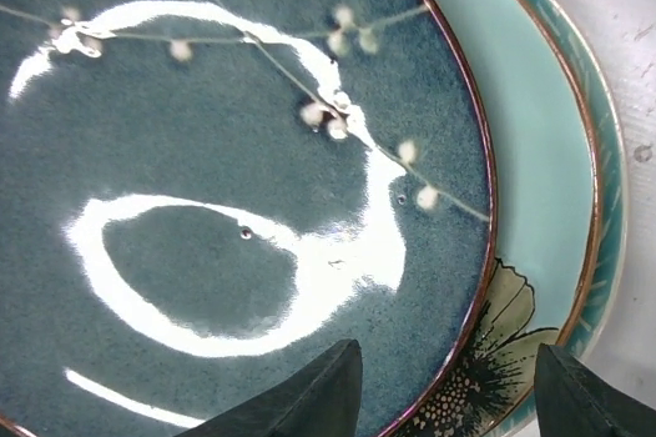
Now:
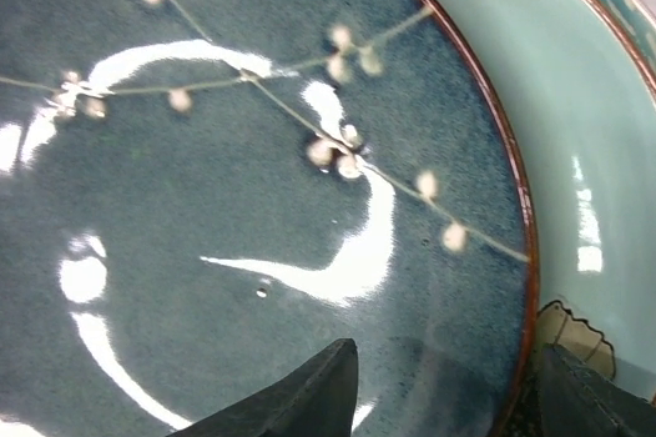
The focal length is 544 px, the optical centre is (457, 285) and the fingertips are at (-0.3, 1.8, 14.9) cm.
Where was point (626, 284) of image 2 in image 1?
[544, 236]
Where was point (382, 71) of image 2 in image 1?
[377, 51]
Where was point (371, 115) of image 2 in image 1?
[363, 87]
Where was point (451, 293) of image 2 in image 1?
[420, 244]
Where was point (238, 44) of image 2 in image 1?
[245, 8]
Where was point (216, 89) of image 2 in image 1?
[218, 45]
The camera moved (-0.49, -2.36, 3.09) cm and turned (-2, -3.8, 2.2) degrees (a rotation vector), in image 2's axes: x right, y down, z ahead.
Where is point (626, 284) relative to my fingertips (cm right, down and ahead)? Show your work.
In image 1: (544, 236)
Lens distortion: small
Without the rotation = (544, 236) rotated by (2, 3.8, -2.2) degrees = (580, 212)
Shift in y = 212 - 284 = -72 px
Pixels from centre = 212 - 285 = -73 px
Depth = (focal length * move down - pixels from centre * move ahead) / shift = (544 * (-2.36) - (-73) * 3.09) / (-72) = (-1283.84 - (-225.57)) / (-72) = -1058.27 / (-72) = 14.7 cm
Right of the camera = (x - centre x) * depth / focal length = (626 - 457) * 14.7 / 544 = 4.6 cm
Down from the camera = (y - centre y) * depth / focal length = (284 - 285) * 14.7 / 544 = 0.0 cm
From the fingertips = (right, down, depth) - fingertips = (4.6, 0.0, 14.7) - (-0.3, 1.8, 14.9) = (4.9, -1.8, -0.2) cm
Is that point where the fingertips would close? maybe
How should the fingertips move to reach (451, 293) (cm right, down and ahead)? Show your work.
In image 1: (420, 244)
Lens distortion: small
Without the rotation = (420, 244) rotated by (2, 3.8, -2.2) degrees = (454, 226)
Shift in y = 226 - 293 = -67 px
Pixels from centre = 226 - 285 = -59 px
Depth = (focal length * move down - pixels from centre * move ahead) / shift = (544 * (-2.36) - (-59) * 3.09) / (-67) = (-1283.84 - (-182.31)) / (-67) = -1101.53 / (-67) = 16.4 cm
Right of the camera = (x - centre x) * depth / focal length = (451 - 457) * 16.4 / 544 = -0.2 cm
Down from the camera = (y - centre y) * depth / focal length = (293 - 285) * 16.4 / 544 = 0.2 cm
From the fingertips = (right, down, depth) - fingertips = (-0.2, 0.2, 16.4) - (-0.3, 1.8, 14.9) = (0.1, -1.6, 1.5) cm
Is that point where the fingertips would close? no
